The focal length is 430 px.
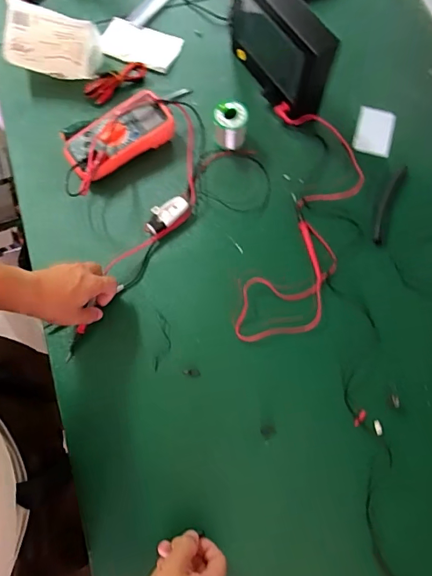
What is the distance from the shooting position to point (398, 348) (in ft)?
1.942

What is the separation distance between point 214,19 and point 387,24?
316 mm

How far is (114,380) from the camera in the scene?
59.2cm

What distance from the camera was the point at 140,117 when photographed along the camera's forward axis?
67.9cm

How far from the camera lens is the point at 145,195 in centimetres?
68.2

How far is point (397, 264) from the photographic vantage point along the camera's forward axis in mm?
640

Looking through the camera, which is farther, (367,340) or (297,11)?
(297,11)

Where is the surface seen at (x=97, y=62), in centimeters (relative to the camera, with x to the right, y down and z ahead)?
(-20.1, -38.3, 72.3)

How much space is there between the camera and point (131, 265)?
0.642 m

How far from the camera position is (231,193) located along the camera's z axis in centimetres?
67.8

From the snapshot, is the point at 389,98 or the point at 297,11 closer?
the point at 297,11

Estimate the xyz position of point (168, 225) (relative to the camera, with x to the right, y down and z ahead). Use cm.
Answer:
(-7.3, -9.5, 64.7)

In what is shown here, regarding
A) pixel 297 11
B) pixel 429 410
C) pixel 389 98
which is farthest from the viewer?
pixel 389 98

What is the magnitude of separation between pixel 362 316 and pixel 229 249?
22.0 centimetres

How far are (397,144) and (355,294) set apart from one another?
28.1 centimetres

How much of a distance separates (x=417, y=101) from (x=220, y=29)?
14.73 inches

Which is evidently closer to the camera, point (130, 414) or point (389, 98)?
point (130, 414)

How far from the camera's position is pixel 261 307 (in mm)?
619

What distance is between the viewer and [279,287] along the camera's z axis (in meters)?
0.629

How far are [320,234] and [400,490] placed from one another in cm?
37.2

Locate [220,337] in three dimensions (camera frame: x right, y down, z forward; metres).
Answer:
(0.007, 0.071, 0.614)

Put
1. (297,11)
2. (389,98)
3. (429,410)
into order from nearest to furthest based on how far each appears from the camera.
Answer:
(429,410) < (297,11) < (389,98)

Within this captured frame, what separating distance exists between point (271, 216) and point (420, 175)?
0.840ft
